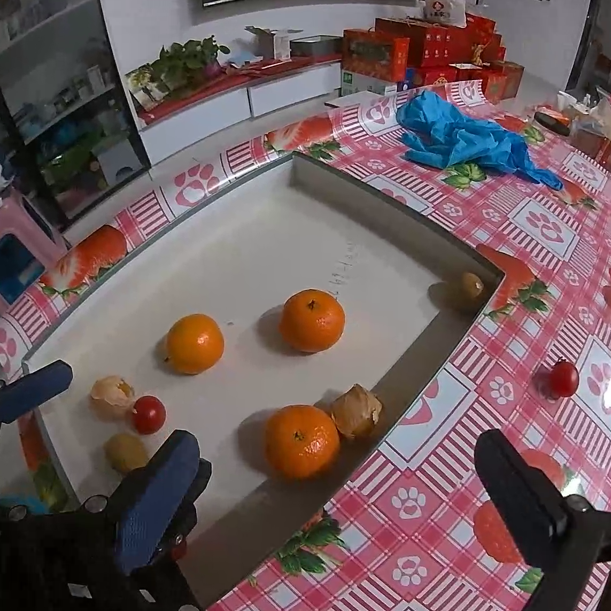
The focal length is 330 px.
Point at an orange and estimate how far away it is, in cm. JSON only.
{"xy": [312, 315], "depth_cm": 18.0}
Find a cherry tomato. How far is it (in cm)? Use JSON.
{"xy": [149, 412], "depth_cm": 16.6}
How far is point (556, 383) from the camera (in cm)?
18.6
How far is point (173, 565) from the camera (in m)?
0.079
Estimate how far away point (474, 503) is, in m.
0.162
